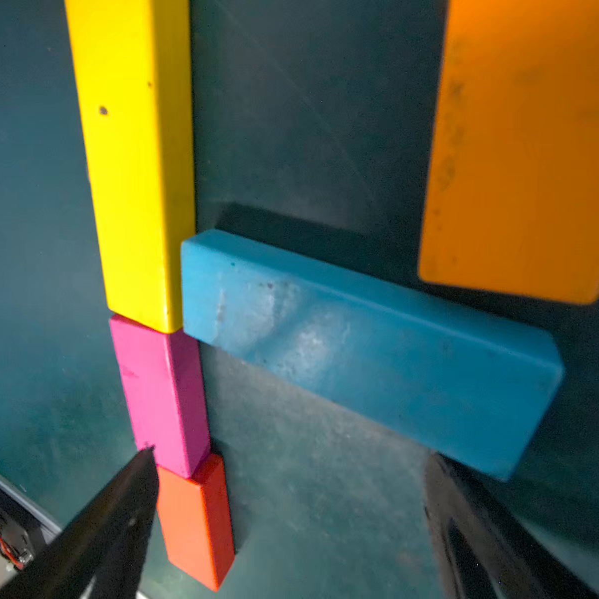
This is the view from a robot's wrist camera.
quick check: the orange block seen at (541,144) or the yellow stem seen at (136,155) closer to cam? orange block
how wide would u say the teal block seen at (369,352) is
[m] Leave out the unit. 0.038
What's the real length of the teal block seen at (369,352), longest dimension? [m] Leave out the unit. 0.090
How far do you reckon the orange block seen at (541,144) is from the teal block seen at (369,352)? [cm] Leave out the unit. 4.8
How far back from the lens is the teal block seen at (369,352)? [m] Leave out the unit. 0.078
